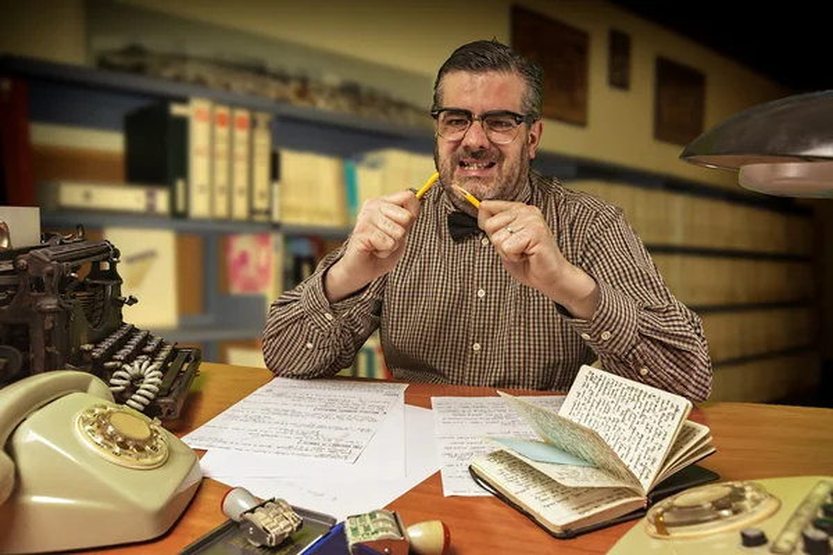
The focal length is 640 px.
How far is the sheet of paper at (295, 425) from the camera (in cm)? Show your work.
Opposite edges: (183, 439), (405, 386)
True size ≈ 35.1 cm
Size in the image = √((405 − 183)² + (439 − 386)²) = 228 px
Depth = focal length × true size / size in the image = 640 × 35.1 / 228 = 98.5 cm
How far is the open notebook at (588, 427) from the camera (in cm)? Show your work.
Opposite edges: (468, 471), (692, 404)
True size ≈ 25.8 cm
Size in the image = √((692 − 468)² + (471 − 404)²) = 234 px
Depth = focal length × true size / size in the image = 640 × 25.8 / 234 = 70.6 cm
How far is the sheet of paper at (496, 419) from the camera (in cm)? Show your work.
Opposite edges: (431, 400), (562, 400)
True size ≈ 19.7 cm
Size in the image = 562 − 431 = 131 px
Depth = focal length × true size / size in the image = 640 × 19.7 / 131 = 96.2 cm
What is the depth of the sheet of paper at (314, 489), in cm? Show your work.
Opposite edges: (231, 485), (425, 408)
True size ≈ 23.5 cm
Size in the image = √((425 − 231)² + (485 − 408)²) = 209 px
Depth = focal length × true size / size in the image = 640 × 23.5 / 209 = 72.0 cm
